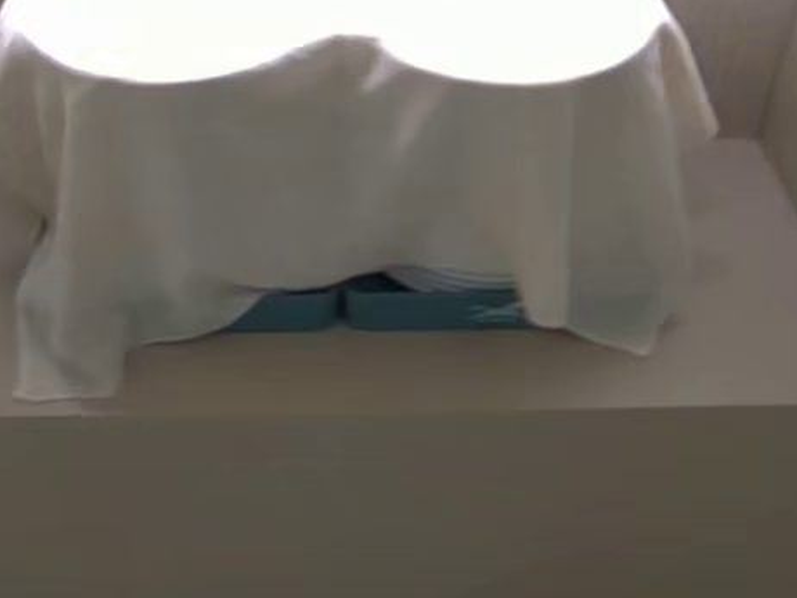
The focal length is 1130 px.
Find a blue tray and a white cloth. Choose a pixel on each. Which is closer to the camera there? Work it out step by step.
Blue tray: pixel (383, 307), depth ≈ 95.1 cm
White cloth: pixel (269, 125), depth ≈ 84.3 cm
Depths: 84.3 < 95.1
Closer: white cloth
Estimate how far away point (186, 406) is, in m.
0.91
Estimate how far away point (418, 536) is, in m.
1.02
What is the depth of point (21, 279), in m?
1.01
